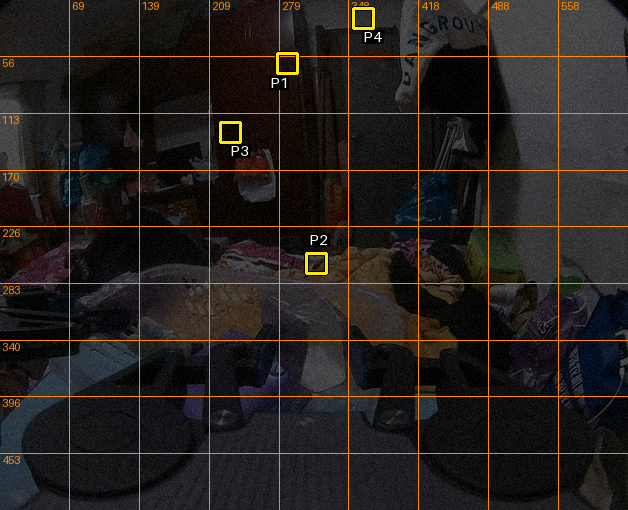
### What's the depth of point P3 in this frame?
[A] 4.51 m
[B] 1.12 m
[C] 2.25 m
[C]

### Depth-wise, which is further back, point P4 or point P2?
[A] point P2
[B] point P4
[B]

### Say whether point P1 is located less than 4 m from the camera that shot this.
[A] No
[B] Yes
[B]

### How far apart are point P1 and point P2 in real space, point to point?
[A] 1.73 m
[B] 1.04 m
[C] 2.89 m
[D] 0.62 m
[A]

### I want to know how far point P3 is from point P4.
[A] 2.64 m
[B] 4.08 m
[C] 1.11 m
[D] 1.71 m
[D]

